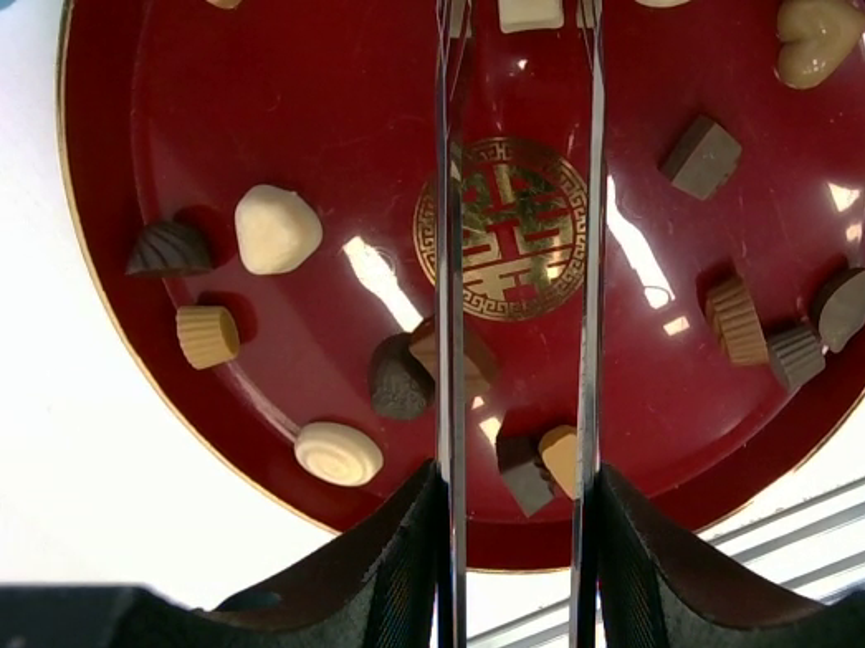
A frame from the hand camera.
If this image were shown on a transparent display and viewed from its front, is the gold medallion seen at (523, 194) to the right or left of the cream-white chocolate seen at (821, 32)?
Left

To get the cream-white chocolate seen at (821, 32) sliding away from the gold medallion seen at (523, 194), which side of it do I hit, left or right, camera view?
Left

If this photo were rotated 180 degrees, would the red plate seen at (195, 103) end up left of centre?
No

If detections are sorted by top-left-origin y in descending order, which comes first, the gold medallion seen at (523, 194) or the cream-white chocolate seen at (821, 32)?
The gold medallion

